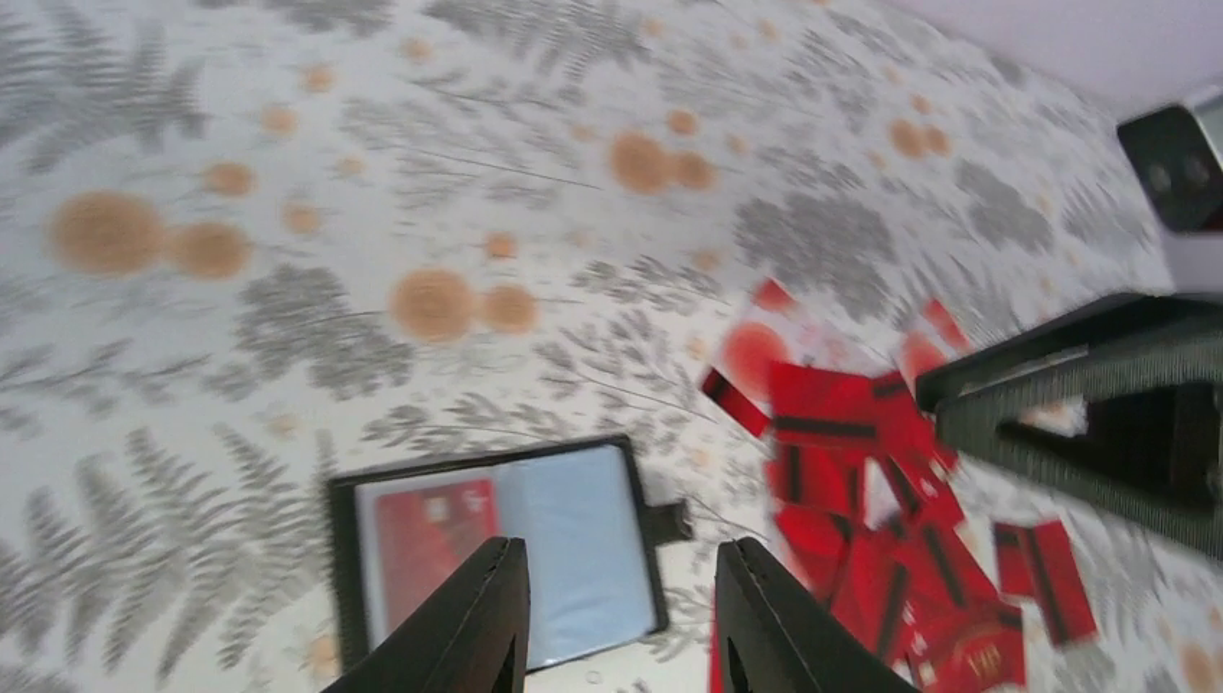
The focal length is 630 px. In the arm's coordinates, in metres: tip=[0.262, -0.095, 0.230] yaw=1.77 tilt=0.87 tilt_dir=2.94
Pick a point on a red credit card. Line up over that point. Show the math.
Red credit card: pixel (434, 523)
Spot straight below the gripper: (428, 571)
Error right in the image: about 0.000 m
Error up in the image: about 0.021 m
Image right, in the arm's axes = (cos(yaw), sin(yaw)) = (cos(1.77), sin(1.77)) = (-0.198, 0.980)
Image up, in the arm's axes = (-sin(yaw), cos(yaw)) = (-0.980, -0.198)
Move = error right * image right + error up * image up = 0.000 * (-0.198, 0.980) + 0.021 * (-0.980, -0.198) = (-0.021, -0.004) m
Goal = tip + move = (0.262, -0.095) + (-0.021, -0.004) = (0.241, -0.099) m
Length of the move = sqrt((-0.021)^2 + (-0.004)^2) = 0.021 m
Lined up before the move (within 0.02 m)? 0.021 >= 0.02, so no
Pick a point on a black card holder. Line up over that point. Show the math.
Black card holder: pixel (664, 523)
Spot straight below the gripper: (428, 571)
Error right in the image: about 0.124 m
Error up in the image: about 0.024 m
Image right, in the arm's axes = (cos(yaw), sin(yaw)) = (cos(1.77), sin(1.77)) = (-0.198, 0.980)
Image up, in the arm's axes = (-sin(yaw), cos(yaw)) = (-0.980, -0.198)
Move = error right * image right + error up * image up = 0.124 * (-0.198, 0.980) + 0.024 * (-0.980, -0.198) = (-0.048, 0.117) m
Goal = tip + move = (0.262, -0.095) + (-0.048, 0.117) = (0.214, 0.022) m
Length of the move = sqrt((-0.048)^2 + 0.117^2) = 0.126 m
Lined up before the move (within 0.02 m)? 0.126 >= 0.02, so no
